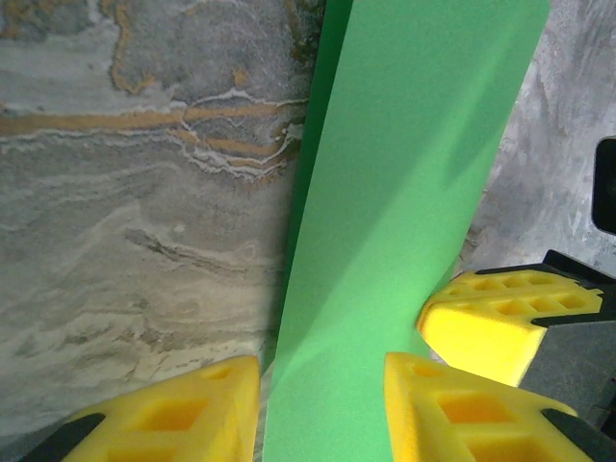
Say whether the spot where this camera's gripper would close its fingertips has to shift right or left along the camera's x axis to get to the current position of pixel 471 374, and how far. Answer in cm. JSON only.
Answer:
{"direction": "right", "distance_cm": 3.1}

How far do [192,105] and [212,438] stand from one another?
5.3 centimetres

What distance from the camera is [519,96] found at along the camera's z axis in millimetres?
153

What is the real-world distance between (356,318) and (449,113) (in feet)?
0.224

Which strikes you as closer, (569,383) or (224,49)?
(224,49)

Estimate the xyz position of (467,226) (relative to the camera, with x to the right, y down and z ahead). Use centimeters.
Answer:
(6.4, -0.2, 15.6)

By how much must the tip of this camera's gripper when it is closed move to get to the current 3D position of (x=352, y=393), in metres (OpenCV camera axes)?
(0.013, 0.022, 0.039)

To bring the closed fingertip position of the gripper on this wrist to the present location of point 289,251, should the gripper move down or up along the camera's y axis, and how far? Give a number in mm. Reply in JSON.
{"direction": "up", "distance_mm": 30}

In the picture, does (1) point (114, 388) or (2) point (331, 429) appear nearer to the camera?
(1) point (114, 388)

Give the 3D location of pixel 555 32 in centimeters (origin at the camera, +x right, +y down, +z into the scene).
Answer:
(10.3, -8.4, 15.7)

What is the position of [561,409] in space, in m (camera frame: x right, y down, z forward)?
(0.042, 0.030, 0.063)

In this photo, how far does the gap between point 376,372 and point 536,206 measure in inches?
6.00

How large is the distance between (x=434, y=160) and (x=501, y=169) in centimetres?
6.7

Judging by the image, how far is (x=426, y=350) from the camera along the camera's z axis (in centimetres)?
17.1

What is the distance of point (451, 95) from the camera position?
0.360 ft

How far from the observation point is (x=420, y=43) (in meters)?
0.092

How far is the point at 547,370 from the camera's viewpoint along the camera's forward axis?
12.8cm

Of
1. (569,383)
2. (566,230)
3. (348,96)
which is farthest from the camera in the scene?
(566,230)

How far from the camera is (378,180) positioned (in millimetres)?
101

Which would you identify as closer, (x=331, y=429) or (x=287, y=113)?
(x=287, y=113)

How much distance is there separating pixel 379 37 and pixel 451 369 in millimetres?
73

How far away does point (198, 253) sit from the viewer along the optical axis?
7.1 cm

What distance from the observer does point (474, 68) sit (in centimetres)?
11.3

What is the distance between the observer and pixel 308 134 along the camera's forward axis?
0.263 feet

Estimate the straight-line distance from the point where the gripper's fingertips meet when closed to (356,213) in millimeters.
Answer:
41

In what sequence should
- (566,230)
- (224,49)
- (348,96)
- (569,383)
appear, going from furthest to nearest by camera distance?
(566,230) > (569,383) > (348,96) > (224,49)

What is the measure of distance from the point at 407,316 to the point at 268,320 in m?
0.070
